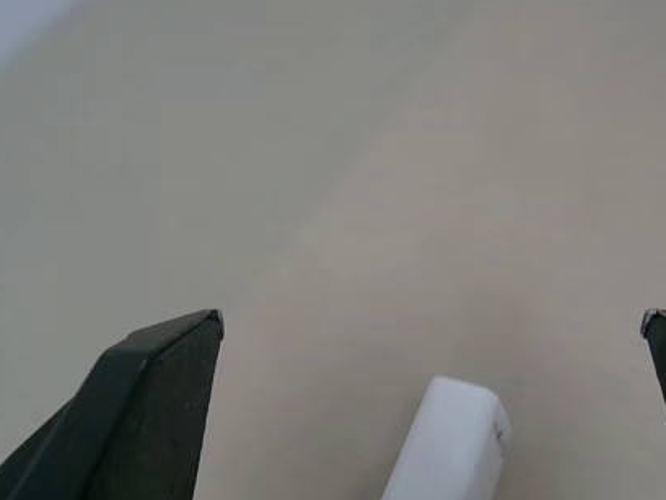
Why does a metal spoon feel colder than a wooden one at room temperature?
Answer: Metal conducts heat away from your hand faster than wood does.
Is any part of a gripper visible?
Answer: Yes, dark gripper fingers.
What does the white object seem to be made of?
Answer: Probably plastic.
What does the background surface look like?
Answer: It is a plain, smooth, beige-grey surface.
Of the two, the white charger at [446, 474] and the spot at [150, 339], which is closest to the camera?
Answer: spot at [150, 339]
